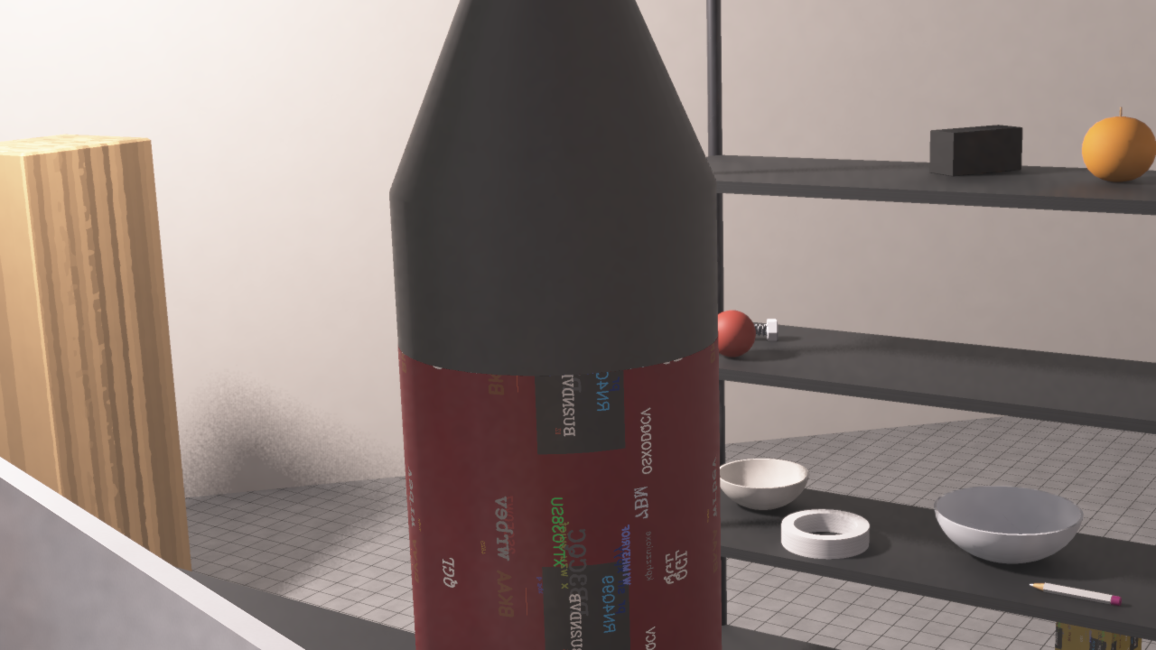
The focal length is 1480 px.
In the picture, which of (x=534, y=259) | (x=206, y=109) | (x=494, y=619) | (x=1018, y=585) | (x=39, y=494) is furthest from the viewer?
(x=206, y=109)

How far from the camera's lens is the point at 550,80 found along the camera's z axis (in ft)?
1.028

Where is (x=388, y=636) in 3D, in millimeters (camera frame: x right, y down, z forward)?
(-70, 115, 546)

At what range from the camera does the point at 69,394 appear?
7.563ft

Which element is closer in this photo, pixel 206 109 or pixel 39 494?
pixel 39 494

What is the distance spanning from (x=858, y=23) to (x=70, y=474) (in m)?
2.131

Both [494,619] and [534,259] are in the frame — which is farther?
[494,619]

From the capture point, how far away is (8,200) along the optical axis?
7.336ft

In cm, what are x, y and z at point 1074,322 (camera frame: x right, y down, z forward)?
(128.5, -0.6, 384.1)

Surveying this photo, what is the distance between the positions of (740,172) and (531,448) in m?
1.469

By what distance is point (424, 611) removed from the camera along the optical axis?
349mm

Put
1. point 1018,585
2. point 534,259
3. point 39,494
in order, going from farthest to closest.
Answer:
point 1018,585, point 39,494, point 534,259

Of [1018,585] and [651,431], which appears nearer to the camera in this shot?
[651,431]

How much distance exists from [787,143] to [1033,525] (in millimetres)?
1911

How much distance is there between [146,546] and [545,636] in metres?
2.267

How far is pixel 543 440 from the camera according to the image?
0.320 meters

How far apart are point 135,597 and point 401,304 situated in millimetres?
147

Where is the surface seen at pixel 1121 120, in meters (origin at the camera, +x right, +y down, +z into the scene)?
(0.570, -0.215, 1.557)

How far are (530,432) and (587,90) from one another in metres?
0.074

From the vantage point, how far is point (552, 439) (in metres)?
0.319

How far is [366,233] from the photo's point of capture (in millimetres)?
3390

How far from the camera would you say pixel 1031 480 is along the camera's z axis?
3.357 metres

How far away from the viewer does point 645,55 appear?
0.326 m
